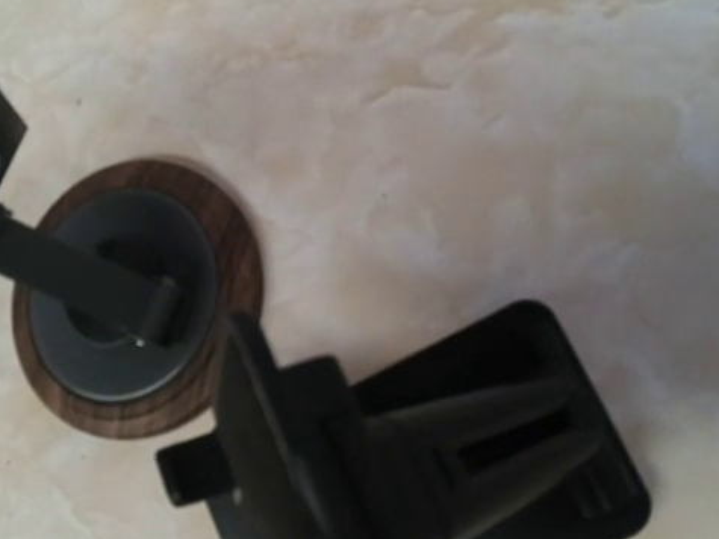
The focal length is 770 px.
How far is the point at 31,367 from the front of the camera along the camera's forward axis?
249 millimetres

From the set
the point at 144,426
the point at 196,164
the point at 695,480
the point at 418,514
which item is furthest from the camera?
the point at 196,164

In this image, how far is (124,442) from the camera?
0.788 ft

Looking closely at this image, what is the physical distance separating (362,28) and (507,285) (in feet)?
0.325

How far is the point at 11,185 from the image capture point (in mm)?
275

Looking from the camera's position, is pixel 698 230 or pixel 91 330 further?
pixel 91 330

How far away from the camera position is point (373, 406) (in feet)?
0.723

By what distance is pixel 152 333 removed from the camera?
22.2 centimetres

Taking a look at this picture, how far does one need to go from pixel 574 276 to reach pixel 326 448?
0.408 feet

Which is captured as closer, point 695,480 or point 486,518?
point 486,518

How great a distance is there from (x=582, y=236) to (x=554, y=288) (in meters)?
0.017

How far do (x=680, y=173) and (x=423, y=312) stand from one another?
3.35 inches

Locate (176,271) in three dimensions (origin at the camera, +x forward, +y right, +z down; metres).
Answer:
(0.236, -0.057, 0.001)

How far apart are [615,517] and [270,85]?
17.1 cm

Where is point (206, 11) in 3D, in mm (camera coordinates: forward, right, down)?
(269, -55, -94)

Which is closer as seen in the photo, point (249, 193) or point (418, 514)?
point (418, 514)

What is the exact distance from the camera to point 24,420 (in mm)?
252

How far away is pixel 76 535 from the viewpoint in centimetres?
23.7

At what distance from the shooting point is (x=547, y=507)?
0.662 ft

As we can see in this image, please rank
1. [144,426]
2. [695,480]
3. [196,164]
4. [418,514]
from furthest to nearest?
[196,164] > [144,426] > [695,480] > [418,514]

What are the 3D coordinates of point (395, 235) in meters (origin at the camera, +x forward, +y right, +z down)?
(0.233, 0.011, -0.010)

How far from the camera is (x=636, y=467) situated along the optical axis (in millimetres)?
201

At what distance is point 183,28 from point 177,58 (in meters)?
0.012
